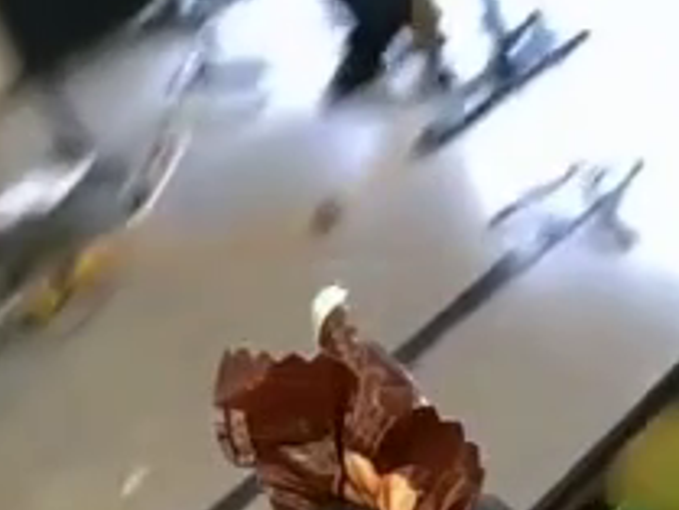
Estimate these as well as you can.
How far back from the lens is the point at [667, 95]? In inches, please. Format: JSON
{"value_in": 113.2}
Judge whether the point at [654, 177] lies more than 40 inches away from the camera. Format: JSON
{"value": true}
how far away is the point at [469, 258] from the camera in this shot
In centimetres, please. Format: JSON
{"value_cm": 251.7}
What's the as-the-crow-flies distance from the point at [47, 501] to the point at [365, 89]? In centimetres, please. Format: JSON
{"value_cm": 200.5}
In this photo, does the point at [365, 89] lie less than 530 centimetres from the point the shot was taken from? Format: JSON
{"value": true}
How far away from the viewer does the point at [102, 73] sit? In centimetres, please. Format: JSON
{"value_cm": 437.7}
